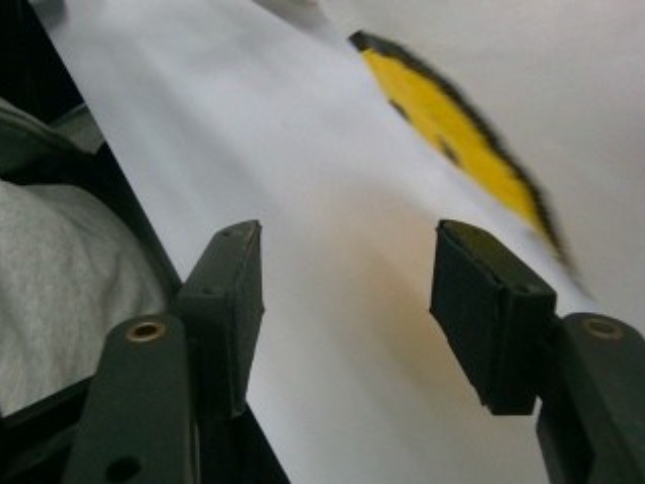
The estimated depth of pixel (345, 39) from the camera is 30.6 centimetres.
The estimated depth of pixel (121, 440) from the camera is 5.1 centimetres.
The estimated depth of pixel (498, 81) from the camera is 25.2 centimetres.
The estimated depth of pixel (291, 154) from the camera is 24.7 centimetres.
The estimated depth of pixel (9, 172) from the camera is 31.8 centimetres.
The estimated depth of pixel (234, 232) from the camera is 9.8 centimetres.
